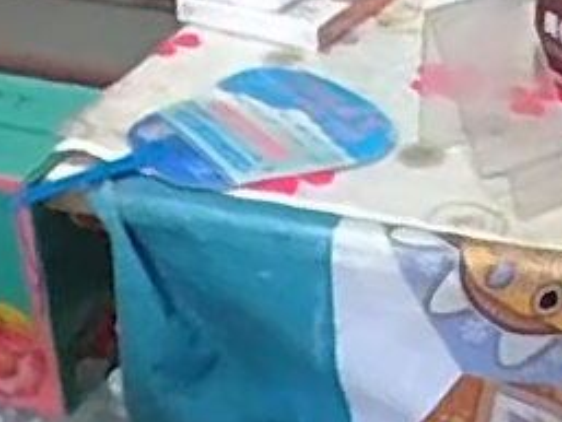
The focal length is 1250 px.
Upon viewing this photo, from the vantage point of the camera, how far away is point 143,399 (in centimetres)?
86.6

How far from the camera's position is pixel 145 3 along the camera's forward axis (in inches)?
40.23

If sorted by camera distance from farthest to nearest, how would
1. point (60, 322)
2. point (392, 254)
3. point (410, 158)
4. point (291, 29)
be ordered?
point (60, 322), point (291, 29), point (410, 158), point (392, 254)

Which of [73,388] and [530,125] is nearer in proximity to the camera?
[530,125]

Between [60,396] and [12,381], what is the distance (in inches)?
1.80

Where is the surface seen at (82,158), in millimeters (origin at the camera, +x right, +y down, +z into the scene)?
(-129, -34, 808)

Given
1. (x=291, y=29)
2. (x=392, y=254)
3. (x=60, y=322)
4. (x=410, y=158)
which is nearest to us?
(x=392, y=254)

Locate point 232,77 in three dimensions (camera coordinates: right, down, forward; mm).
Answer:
(-34, -94, 884)

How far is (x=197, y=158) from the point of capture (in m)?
0.798

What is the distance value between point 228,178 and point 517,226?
17.9cm

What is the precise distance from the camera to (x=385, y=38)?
3.094 ft

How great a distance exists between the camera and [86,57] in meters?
1.091

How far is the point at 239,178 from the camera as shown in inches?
30.80

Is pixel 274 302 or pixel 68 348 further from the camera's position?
pixel 68 348

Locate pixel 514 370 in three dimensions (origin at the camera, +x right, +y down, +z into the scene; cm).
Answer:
(13.7, 9.4, 74.0)

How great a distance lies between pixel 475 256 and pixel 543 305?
0.046 m

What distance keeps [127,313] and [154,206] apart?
93mm

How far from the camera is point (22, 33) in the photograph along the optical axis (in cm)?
108.1

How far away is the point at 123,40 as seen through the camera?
105.2cm

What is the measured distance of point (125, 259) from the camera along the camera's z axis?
0.804 meters

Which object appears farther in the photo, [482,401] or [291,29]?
[291,29]

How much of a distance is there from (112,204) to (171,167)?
0.044 meters

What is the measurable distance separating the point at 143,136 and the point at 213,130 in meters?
0.047
